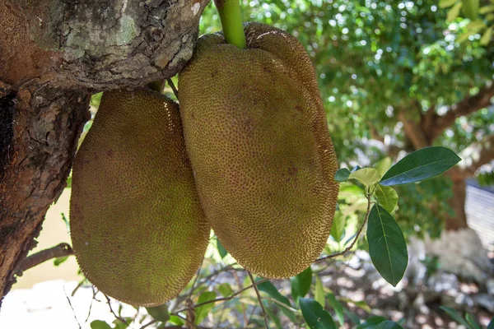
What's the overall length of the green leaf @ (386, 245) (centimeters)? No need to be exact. 13
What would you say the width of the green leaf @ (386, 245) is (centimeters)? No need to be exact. 6
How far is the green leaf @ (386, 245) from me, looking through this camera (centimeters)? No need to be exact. 114
